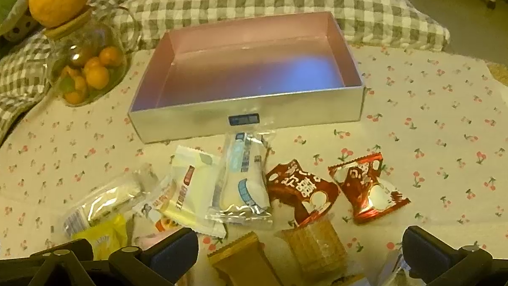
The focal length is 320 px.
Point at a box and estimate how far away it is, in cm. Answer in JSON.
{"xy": [250, 74], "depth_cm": 40.2}
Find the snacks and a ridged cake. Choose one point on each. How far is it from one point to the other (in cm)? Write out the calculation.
Snacks: pixel (258, 200), depth: about 24.1 cm
Ridged cake: pixel (315, 247), depth: about 22.2 cm
Offset in the image plane: about 5.3 cm
Depth offset = 24.1 - 22.2 = 1.9 cm
Total distance = sqrt(offset in the image plane^2 + depth offset^2) = sqrt(5.3^2 + 1.9^2) = 5.6 cm
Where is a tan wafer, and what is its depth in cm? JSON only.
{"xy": [250, 272], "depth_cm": 21.9}
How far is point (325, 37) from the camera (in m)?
0.456
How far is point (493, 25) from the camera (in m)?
1.296
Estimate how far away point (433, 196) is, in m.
0.271
